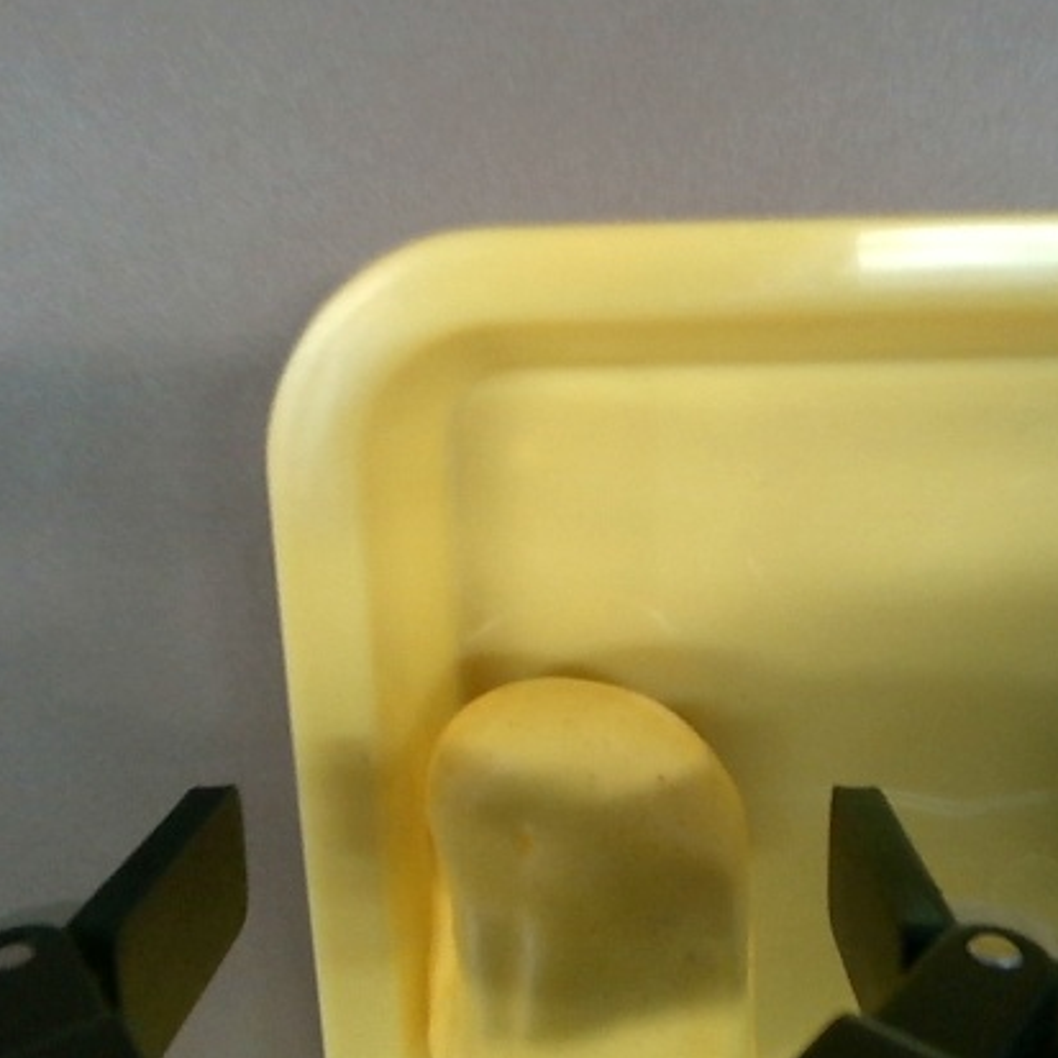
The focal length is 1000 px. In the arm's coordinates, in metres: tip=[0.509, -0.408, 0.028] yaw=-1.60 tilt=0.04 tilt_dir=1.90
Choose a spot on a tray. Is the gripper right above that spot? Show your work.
Tray: at (1008, 523)
Going straight down, the gripper lands at: (540, 849)
Gap right in the picture ≈ 0.086 m
Gap up in the picture ≈ 0.050 m
Picture right, in the arm's axes = (cos(yaw), sin(yaw)) = (cos(-1.60), sin(-1.60)) = (-0.029, -1.000)
Picture up, in the arm's axes = (-sin(yaw), cos(yaw)) = (1.000, -0.029)
Move = gap right × picture right + gap up × picture up = 0.086 × (-0.029, -1.000) + 0.050 × (1.000, -0.029) = (0.048, -0.087) m
Goal = tip + move = (0.509, -0.408) + (0.048, -0.087) = (0.557, -0.495) m
Distance to move = √(0.048² + (-0.087)²) = 0.099 m
Lined up (within 0.02 m)? 0.099 ≥ 0.02, so no
